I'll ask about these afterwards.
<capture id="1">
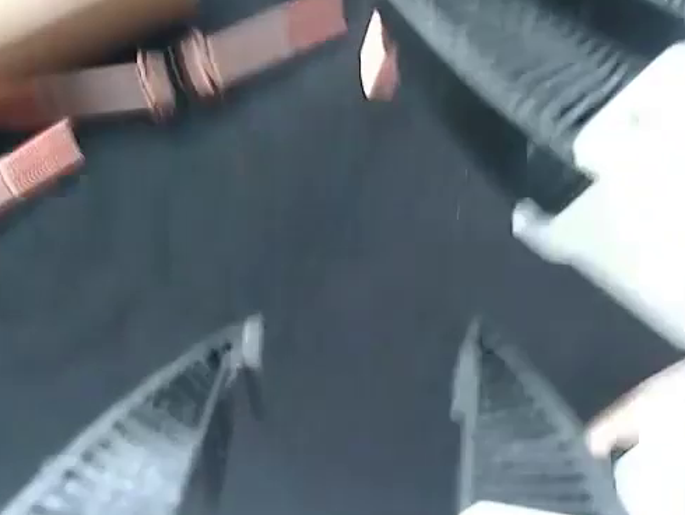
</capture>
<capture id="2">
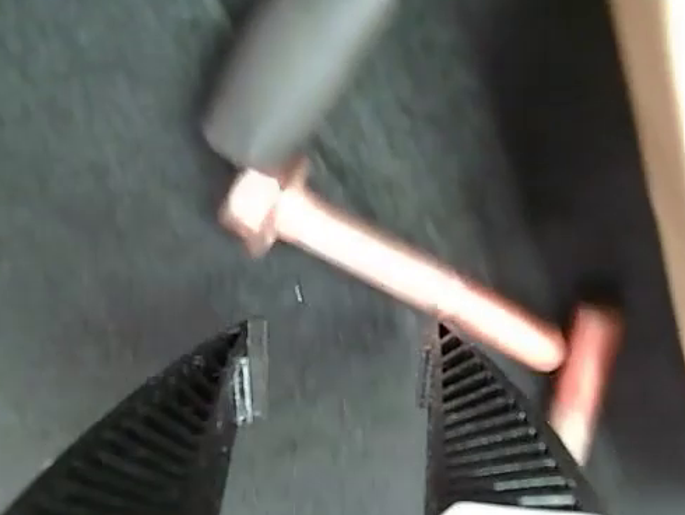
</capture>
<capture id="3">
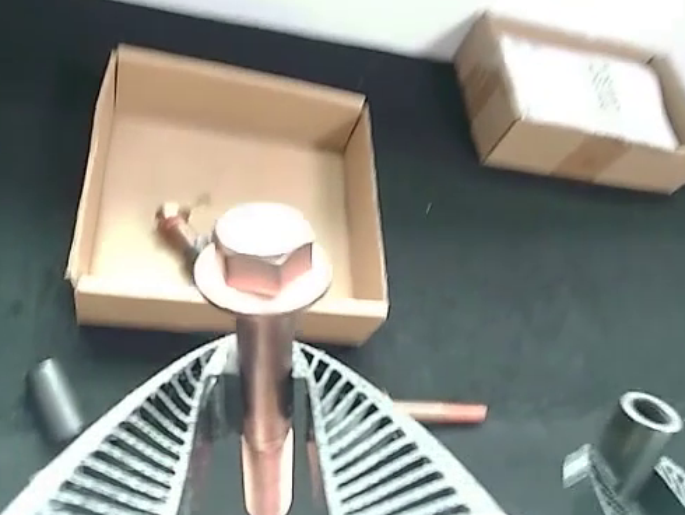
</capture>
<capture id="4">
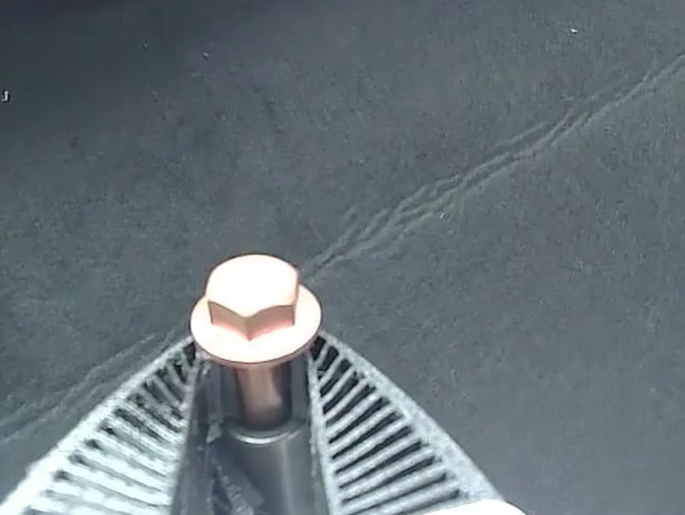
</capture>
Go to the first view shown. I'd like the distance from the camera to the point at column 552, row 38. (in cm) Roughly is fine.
About 11 cm
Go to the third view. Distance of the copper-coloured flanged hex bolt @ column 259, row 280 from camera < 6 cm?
No
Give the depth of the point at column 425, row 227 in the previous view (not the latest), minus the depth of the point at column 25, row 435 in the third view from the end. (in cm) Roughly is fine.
24 cm
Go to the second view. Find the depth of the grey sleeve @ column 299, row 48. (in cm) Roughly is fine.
About 9 cm
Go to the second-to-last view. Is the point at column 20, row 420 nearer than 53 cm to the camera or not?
Yes
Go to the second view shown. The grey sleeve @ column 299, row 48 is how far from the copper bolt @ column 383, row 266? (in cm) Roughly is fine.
About 4 cm
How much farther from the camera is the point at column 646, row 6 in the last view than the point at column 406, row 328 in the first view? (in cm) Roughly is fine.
12 cm
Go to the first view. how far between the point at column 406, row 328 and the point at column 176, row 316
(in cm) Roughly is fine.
About 9 cm
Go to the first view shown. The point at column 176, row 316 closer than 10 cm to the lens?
No
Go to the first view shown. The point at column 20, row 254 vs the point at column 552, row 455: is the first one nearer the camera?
No
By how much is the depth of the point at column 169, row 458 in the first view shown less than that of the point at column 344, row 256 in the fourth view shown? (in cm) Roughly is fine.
21 cm
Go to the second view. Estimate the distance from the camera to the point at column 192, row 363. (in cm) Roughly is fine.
About 11 cm
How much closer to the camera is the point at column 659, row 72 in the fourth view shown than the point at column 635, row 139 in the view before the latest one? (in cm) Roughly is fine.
11 cm
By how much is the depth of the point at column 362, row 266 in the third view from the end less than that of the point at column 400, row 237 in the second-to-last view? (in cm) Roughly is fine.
28 cm
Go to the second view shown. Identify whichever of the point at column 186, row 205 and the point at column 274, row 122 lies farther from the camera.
The point at column 186, row 205
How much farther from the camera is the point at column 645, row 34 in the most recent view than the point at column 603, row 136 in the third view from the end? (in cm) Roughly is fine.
25 cm
